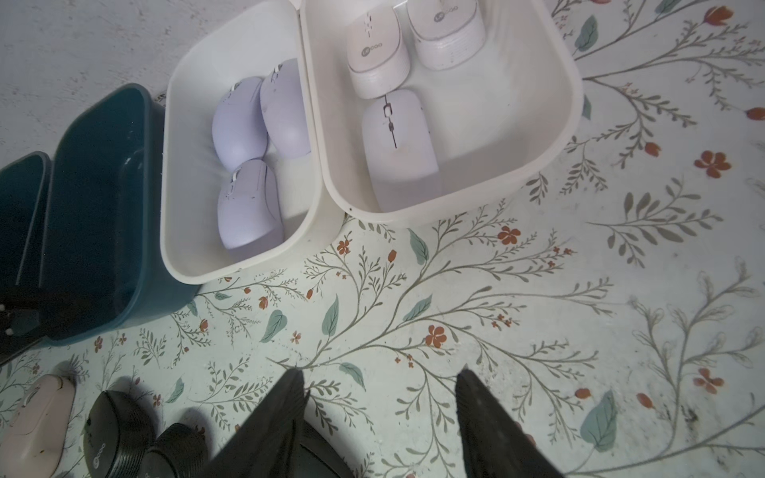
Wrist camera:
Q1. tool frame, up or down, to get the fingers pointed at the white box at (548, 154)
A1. up

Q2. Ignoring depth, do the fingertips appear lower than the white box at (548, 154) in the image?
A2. yes

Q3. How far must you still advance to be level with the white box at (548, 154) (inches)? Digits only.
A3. 3.4

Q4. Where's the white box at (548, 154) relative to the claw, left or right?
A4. right

